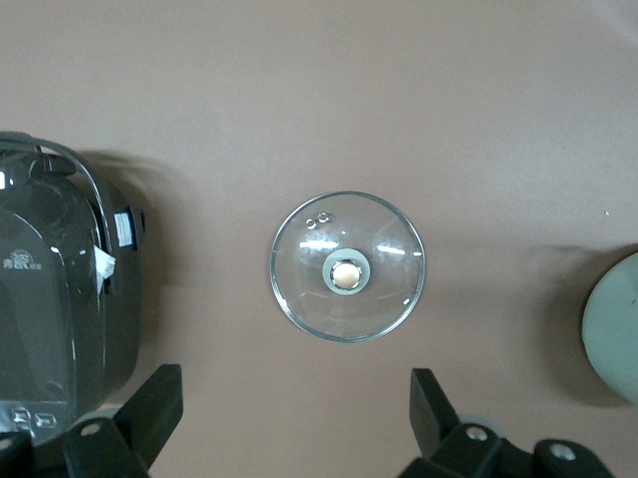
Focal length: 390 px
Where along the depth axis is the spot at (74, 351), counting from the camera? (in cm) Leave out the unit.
44.6
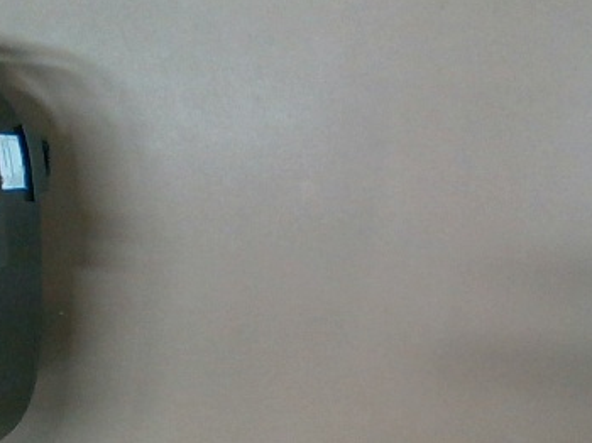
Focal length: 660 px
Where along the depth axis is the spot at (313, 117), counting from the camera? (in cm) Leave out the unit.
61.1
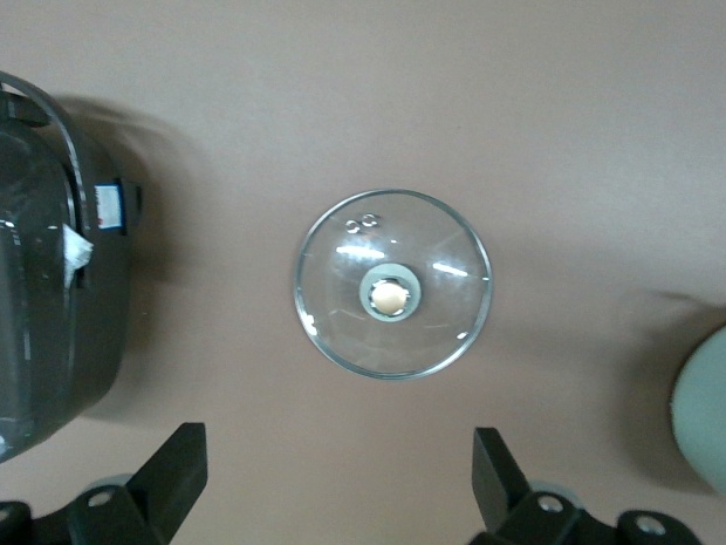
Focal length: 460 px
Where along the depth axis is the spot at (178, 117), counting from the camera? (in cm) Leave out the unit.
54.7
